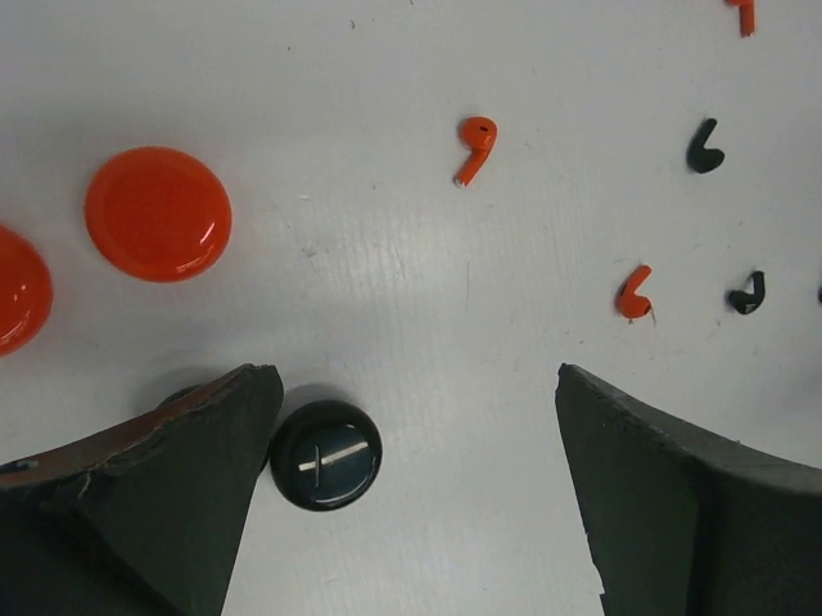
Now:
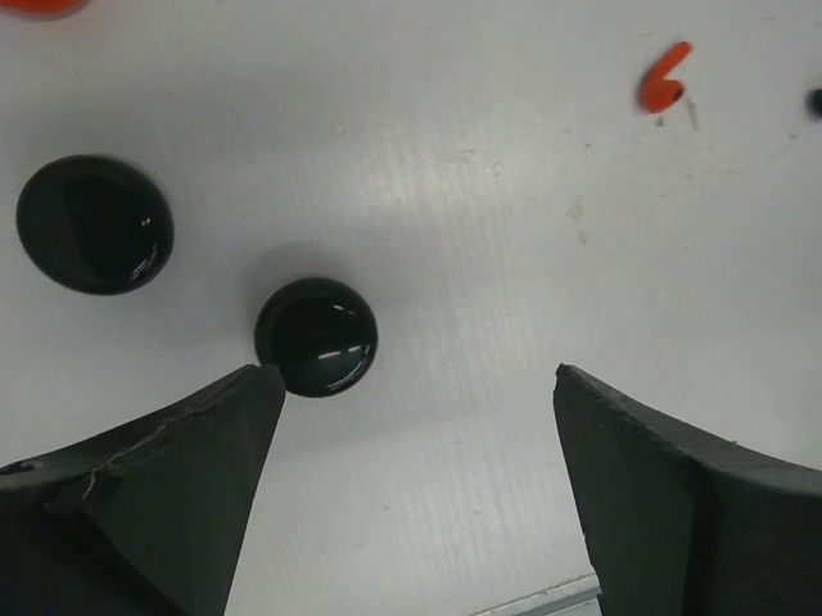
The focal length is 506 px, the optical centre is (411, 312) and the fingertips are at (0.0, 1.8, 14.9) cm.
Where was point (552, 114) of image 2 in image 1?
[556, 321]
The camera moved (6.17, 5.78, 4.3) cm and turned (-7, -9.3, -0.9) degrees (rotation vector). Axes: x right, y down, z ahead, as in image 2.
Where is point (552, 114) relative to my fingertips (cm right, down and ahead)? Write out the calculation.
Match in image 1: (556, 321)
Lens distortion: small
Corrected for the turn = (556, 321) rotated by (7, 9.3, 0.9) degrees = (652, 261)
Disparity in y = 261 - 114 = 147 px
Pixels from centre = 261 - 312 = -51 px
Depth = (focal length × move down - pixels from centre × move ahead) / disparity = (506 × 5.78 - (-51) × 4.3) / 147 = (2924.68 - (-219.3)) / 147 = 3143.98 / 147 = 21.4 cm
Right of the camera = (x - centre x) × depth / focal length = (552 - 411) × 21.4 / 506 = 6.0 cm
Down from the camera = (y - centre y) × depth / focal length = (114 - 312) × 21.4 / 506 = -8.4 cm
From the fingertips = (right, down, depth) - fingertips = (6.0, -8.4, 21.4) - (0.0, 1.8, 14.9) = (6.0, -10.2, 6.5) cm
Would closing now pinch that exact spot? no
